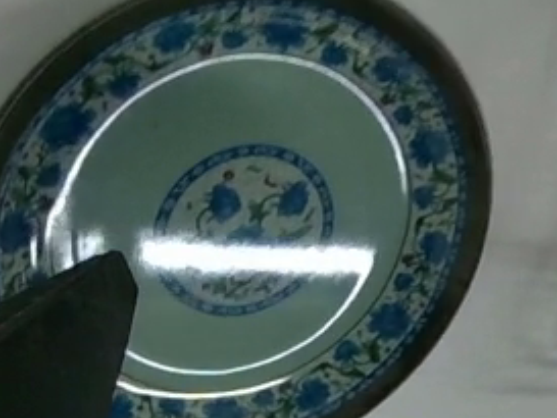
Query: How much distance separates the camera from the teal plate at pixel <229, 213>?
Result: 23.0 cm
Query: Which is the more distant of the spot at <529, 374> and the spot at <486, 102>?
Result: the spot at <529, 374>
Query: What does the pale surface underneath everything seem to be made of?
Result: Possibly marble or a similar smooth stone
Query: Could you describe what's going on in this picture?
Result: A round plate with a pale green center and blue floral decoration around a dark rim lies on a whitish surface. A glare crosses its middle, and a dark, angular gripper finger reaches in from the lower left.
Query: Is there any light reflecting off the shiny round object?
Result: Yes, a bright white streak of light is reflecting off it.
